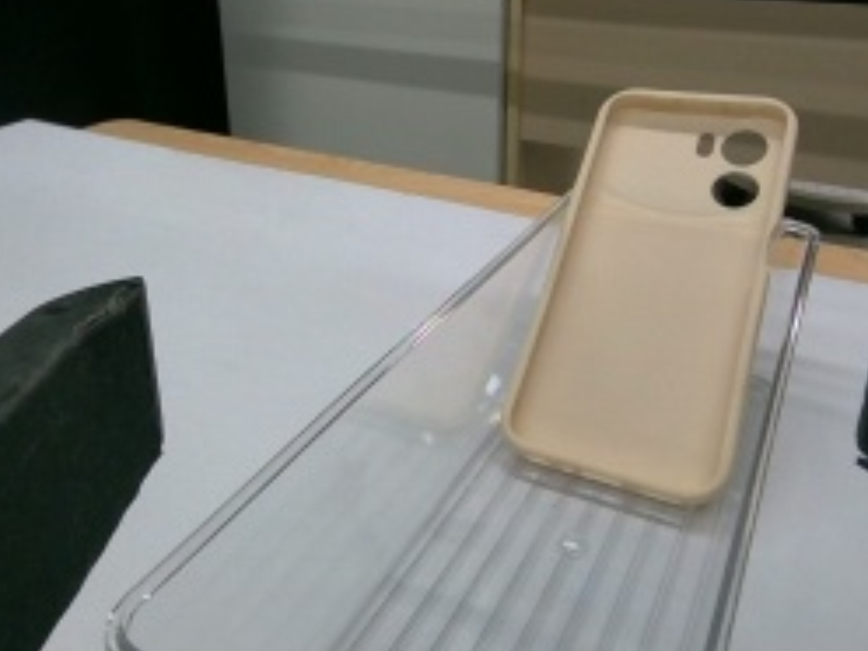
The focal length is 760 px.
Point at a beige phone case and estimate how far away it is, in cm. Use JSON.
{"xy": [628, 390], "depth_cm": 27.3}
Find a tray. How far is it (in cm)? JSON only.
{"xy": [407, 554], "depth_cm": 23.6}
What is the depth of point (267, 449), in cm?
28.4
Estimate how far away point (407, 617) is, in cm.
21.4
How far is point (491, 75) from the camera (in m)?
1.586
